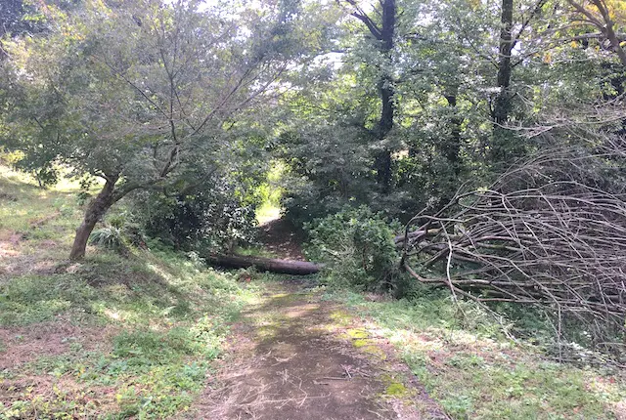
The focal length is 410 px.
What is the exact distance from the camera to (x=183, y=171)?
23.4ft

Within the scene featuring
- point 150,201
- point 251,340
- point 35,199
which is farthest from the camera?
point 35,199

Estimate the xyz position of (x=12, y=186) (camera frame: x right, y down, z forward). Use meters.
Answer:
(-10.36, -0.83, 14.28)

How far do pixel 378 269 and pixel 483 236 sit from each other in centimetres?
237

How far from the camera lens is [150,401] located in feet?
11.6

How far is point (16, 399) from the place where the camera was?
332 cm

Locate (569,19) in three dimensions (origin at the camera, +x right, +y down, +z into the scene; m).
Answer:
(4.96, -3.69, 8.01)

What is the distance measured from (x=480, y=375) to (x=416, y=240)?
4471 mm

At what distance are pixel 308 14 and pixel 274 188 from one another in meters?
8.61

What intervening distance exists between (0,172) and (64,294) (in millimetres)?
13057

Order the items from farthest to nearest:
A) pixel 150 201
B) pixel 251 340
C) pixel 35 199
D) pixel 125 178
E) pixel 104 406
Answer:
pixel 35 199 → pixel 150 201 → pixel 125 178 → pixel 251 340 → pixel 104 406

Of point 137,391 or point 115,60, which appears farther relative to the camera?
point 115,60

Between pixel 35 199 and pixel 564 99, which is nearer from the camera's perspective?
pixel 564 99

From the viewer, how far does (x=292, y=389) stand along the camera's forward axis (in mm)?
3818

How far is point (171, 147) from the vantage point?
630 cm

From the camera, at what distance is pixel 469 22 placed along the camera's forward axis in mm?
11477

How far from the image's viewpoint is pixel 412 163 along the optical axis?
1543 cm

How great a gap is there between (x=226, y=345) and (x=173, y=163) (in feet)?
9.79

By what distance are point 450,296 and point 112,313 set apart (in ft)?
17.4

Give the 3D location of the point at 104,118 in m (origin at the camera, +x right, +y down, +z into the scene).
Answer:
(-2.83, -1.24, 5.63)

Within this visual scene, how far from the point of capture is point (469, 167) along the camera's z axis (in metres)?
12.6

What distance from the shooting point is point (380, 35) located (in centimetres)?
1522

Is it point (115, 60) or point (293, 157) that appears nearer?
point (115, 60)
